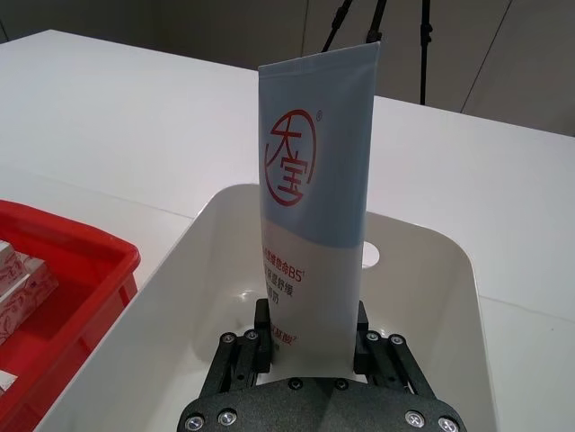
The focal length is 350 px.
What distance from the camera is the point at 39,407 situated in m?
0.21

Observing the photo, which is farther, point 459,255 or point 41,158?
point 41,158

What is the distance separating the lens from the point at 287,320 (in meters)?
0.14

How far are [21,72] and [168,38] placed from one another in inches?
37.07

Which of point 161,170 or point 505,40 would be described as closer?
point 161,170

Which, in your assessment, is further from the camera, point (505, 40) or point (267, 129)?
point (505, 40)

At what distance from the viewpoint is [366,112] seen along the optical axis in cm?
9.4

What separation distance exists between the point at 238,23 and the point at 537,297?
1.40 m

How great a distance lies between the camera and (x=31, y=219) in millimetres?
296

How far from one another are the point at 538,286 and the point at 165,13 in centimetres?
158.3

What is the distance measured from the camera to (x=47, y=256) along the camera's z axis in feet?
1.02

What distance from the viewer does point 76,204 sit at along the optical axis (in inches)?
17.83

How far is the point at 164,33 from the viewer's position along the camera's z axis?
1486mm

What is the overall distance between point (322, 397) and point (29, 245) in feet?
1.05

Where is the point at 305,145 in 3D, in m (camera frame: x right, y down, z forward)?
(0.005, -0.021, 0.104)

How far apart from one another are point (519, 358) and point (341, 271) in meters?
0.32

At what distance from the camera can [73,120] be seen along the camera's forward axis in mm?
576

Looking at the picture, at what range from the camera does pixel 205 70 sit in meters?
0.74

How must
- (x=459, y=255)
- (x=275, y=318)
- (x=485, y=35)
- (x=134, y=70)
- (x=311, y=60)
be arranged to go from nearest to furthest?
(x=311, y=60), (x=275, y=318), (x=459, y=255), (x=134, y=70), (x=485, y=35)

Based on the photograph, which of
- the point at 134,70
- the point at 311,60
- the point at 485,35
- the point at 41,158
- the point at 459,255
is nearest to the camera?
the point at 311,60

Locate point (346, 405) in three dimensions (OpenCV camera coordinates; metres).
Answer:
(0.016, 0.053, 0.099)

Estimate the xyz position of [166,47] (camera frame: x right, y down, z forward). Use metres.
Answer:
(-0.533, -0.744, 1.524)

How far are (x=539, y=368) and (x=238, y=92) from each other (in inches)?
24.64
